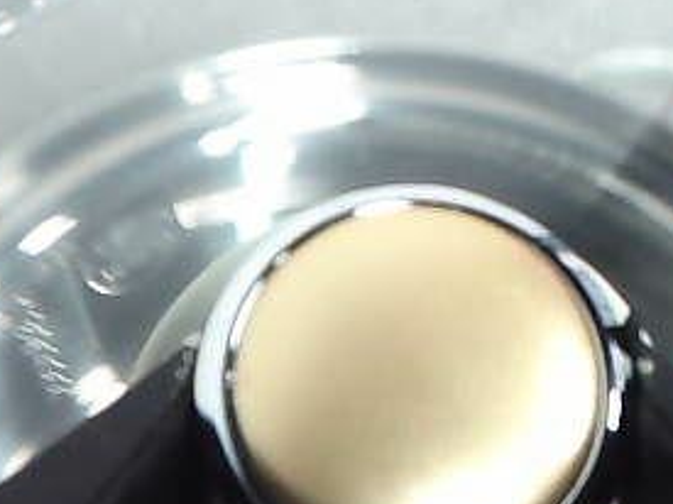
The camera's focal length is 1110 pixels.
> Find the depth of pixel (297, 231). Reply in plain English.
Along the camera's viewing axis, pixel (297, 231) is 11.3 centimeters out.
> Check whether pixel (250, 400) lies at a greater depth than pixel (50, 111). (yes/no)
No.
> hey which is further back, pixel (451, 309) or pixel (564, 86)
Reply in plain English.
In this photo, of pixel (451, 309) and pixel (564, 86), the more distant one is pixel (564, 86).
